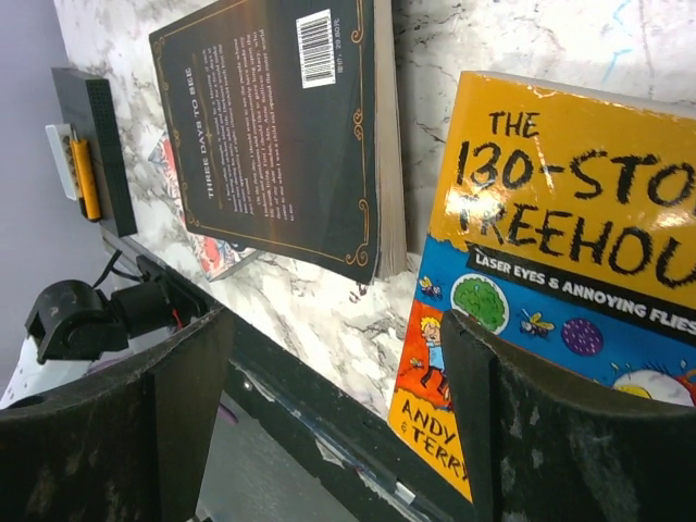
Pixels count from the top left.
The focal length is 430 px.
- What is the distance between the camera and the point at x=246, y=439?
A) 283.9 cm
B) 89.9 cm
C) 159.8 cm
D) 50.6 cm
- D
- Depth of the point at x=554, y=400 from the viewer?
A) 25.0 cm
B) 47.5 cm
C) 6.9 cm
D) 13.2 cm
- C
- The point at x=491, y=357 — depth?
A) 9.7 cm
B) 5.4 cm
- A
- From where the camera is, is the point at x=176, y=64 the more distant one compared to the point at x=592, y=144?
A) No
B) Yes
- B
